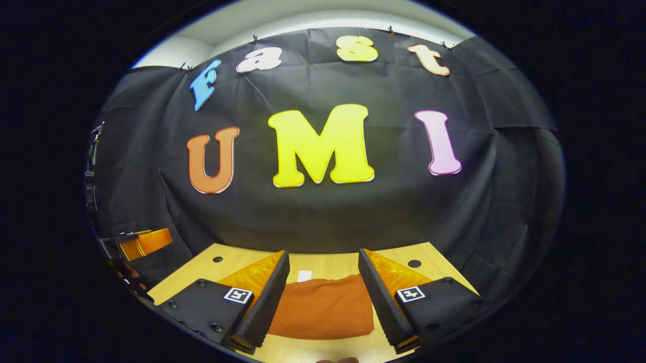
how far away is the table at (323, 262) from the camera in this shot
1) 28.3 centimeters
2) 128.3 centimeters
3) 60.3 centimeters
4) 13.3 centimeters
3)
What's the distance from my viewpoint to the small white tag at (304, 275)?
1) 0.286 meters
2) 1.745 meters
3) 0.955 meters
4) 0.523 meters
4)
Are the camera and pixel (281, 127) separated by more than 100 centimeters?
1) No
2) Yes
1)
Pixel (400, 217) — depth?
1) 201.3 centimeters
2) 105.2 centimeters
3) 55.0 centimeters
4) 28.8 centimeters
3)
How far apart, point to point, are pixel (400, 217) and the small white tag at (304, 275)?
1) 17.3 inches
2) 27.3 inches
1)
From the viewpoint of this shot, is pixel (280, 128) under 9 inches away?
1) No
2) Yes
1)
